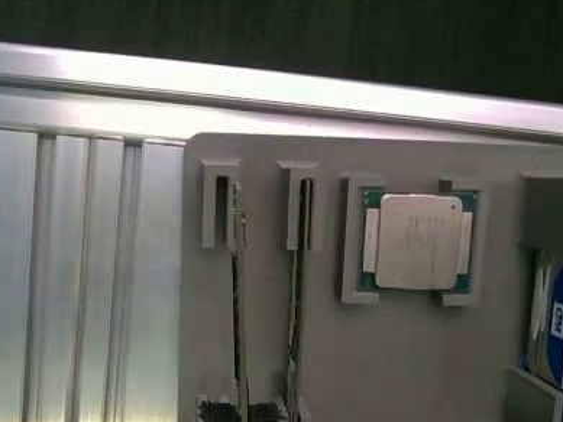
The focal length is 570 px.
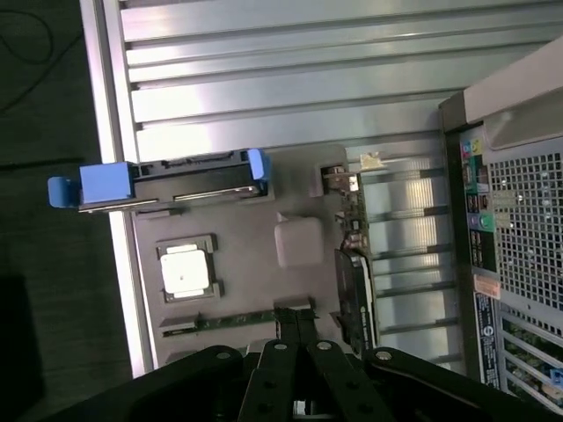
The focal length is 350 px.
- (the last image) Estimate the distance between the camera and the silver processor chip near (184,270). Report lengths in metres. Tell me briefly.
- Roughly 0.330 m.
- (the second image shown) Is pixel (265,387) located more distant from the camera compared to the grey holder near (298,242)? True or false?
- false
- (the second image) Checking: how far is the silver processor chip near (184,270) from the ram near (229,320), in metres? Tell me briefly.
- 0.065 m
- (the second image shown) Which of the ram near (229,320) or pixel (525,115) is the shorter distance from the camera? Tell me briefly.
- Pixel (525,115) is nearer the lens.
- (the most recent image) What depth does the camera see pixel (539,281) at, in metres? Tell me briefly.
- Pixel (539,281) sits about 0.260 m away.
